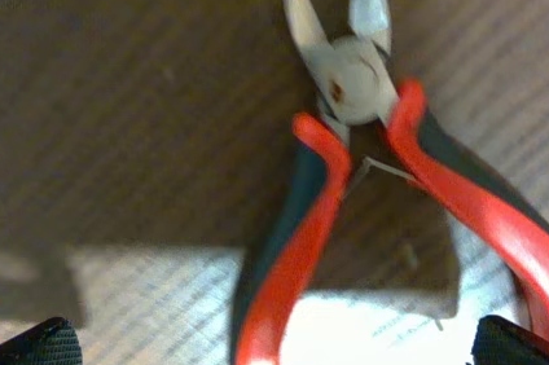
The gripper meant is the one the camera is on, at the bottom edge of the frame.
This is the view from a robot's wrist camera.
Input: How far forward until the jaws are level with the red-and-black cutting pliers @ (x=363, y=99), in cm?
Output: 1cm
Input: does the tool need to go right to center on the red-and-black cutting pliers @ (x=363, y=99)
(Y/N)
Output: Y
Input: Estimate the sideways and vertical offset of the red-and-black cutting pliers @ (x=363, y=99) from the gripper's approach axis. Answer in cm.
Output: right by 2cm / up by 6cm
